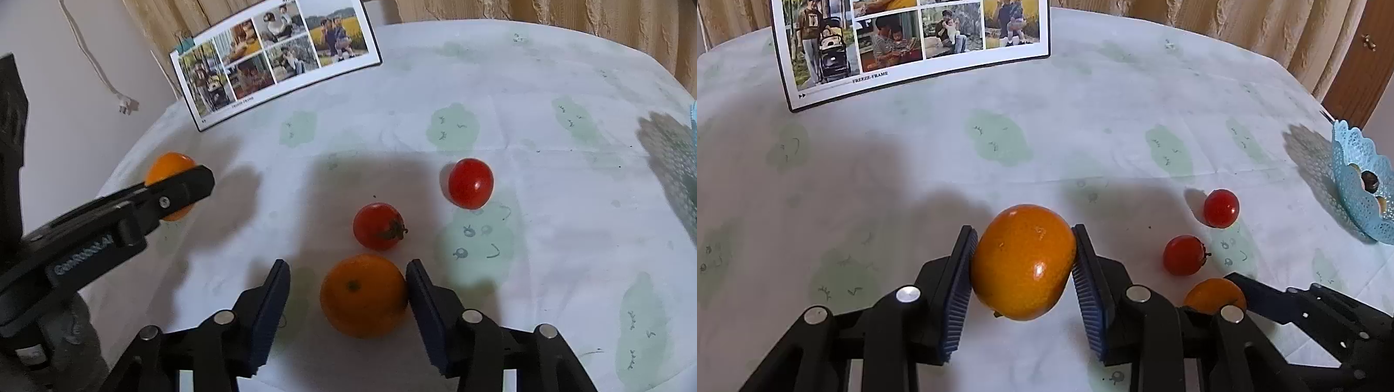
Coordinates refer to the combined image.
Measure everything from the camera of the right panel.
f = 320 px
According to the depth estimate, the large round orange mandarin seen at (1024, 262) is 9.3cm from the camera.
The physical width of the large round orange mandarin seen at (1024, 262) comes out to 3.2cm.
